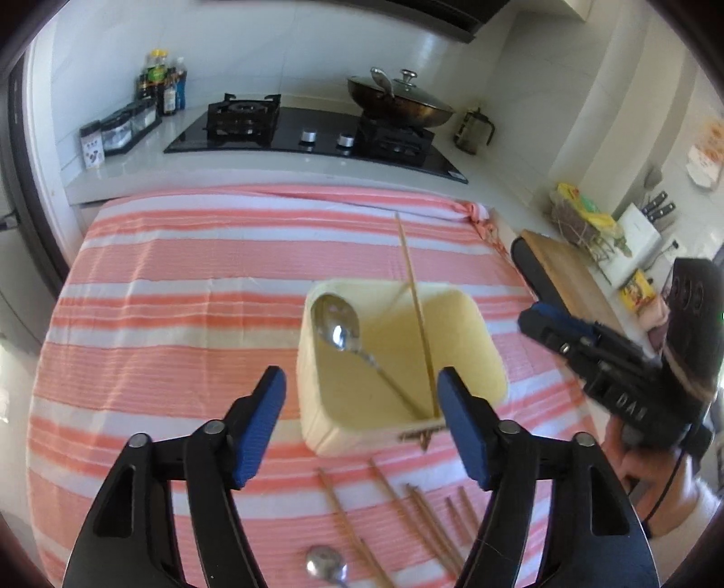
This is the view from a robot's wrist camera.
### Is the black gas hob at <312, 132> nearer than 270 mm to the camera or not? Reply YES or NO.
NO.

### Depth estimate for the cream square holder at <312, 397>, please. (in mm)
182 mm.

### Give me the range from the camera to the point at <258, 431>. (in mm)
86 mm.

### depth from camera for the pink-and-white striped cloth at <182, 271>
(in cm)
33.4 cm.

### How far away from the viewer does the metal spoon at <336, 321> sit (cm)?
22.3 cm.

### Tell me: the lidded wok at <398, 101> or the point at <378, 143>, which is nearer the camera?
The lidded wok at <398, 101>.

